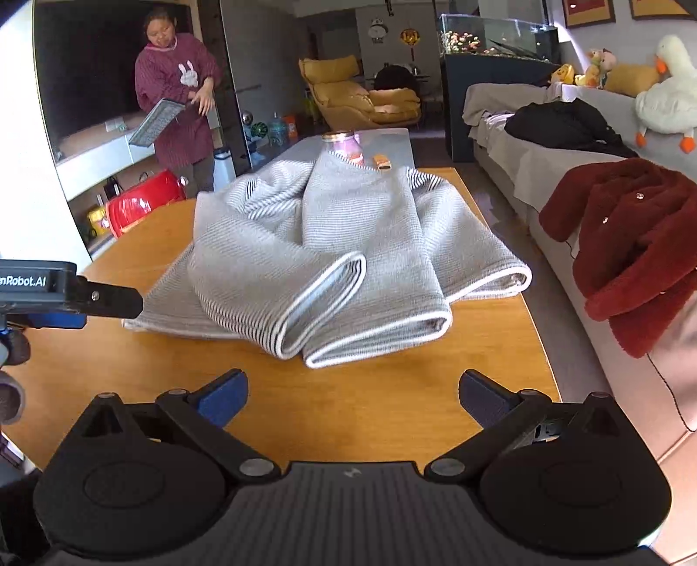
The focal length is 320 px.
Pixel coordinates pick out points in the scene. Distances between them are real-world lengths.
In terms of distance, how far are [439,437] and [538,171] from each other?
115.9 centimetres

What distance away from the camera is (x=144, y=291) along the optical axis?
305 millimetres

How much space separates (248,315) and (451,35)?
265.1 centimetres

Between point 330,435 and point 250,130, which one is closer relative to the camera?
point 330,435

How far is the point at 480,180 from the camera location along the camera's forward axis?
1910 mm

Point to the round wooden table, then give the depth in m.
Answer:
(393,409), 0.164 m

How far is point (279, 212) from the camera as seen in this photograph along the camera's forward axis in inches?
13.99

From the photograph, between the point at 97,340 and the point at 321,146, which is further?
the point at 321,146

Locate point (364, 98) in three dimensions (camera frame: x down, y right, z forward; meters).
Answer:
(-1.480, 0.091, 2.125)

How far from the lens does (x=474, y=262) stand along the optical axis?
0.756 ft

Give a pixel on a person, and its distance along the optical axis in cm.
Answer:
(174, 69), 111.9 cm

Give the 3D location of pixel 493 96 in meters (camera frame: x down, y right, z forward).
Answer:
(-1.388, 0.981, 1.795)

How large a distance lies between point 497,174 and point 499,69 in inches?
41.82

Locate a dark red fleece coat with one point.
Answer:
(631, 244)

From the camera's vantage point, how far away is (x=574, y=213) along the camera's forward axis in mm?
701

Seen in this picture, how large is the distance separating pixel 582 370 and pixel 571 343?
0.106 m

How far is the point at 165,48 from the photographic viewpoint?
104.1 centimetres

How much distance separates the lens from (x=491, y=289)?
222mm

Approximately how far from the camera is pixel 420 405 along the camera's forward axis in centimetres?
16.3

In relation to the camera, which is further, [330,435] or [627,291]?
[627,291]
